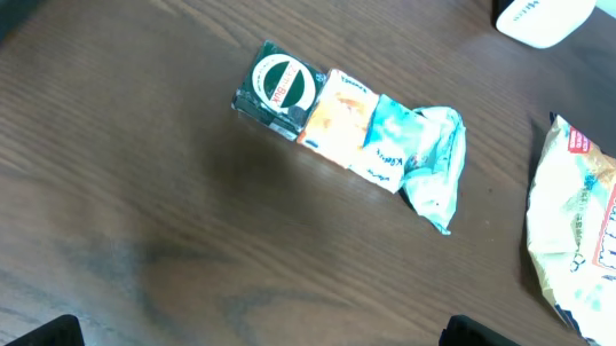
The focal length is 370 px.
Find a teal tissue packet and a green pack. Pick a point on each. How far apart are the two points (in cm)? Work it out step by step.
Teal tissue packet: pixel (410, 159), depth ≈ 32.1 cm
Green pack: pixel (275, 96), depth ≈ 30.4 cm
Difference across the image ≈ 12.7 cm
Depth difference = 32.1 - 30.4 = 1.7 cm
Distance = √(difference across the image² + depth difference²) = √(12.7² + 1.7²) = 12.8 cm
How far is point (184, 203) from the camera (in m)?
0.285
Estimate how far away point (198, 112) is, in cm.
30.7
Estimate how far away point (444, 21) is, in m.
0.421
